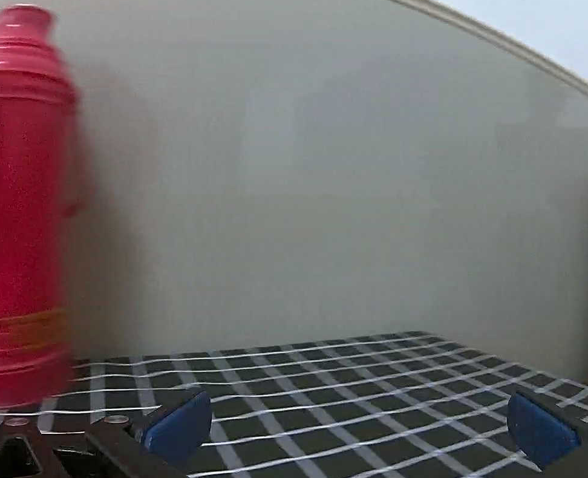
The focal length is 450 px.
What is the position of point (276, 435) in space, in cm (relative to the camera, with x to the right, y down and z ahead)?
(-1.6, 14.8, 32.0)

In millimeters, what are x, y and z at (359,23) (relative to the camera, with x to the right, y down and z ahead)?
(86, -321, 611)

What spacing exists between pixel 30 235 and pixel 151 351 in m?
0.224

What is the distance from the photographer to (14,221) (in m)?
0.325

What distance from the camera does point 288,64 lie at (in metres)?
0.571

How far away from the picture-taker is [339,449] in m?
0.300

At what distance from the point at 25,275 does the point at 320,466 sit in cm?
28.3

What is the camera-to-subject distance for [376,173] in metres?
0.633

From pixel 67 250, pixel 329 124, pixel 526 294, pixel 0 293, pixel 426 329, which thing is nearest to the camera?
pixel 0 293

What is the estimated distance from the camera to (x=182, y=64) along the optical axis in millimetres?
513

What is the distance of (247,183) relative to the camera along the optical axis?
554mm

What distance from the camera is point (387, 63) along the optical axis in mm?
634

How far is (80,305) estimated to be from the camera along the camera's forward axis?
1.551 feet

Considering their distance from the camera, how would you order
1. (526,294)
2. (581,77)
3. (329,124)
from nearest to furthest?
1. (329,124)
2. (526,294)
3. (581,77)

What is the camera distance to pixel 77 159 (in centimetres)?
46.8

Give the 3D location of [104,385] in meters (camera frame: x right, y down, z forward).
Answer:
(-0.186, 0.134, 0.391)

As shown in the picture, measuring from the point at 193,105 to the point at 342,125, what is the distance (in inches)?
8.10

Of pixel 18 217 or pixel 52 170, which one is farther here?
pixel 52 170

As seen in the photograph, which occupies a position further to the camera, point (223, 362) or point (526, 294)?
point (526, 294)

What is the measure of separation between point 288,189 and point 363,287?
0.176 metres

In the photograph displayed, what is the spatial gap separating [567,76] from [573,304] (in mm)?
525

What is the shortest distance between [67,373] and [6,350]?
0.080m

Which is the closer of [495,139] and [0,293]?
[0,293]
